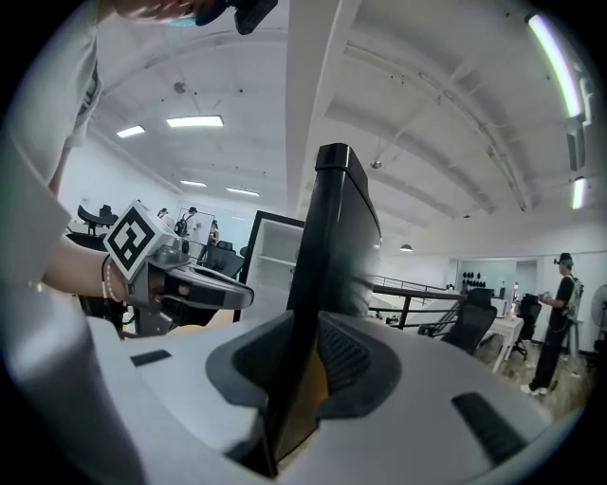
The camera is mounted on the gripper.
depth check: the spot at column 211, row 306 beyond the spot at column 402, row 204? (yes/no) no
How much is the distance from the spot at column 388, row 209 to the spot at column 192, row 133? 23.5 feet
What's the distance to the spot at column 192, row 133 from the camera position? 9.2 feet
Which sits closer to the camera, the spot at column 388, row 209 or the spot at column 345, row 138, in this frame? the spot at column 345, row 138
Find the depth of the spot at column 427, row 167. 8.4 feet
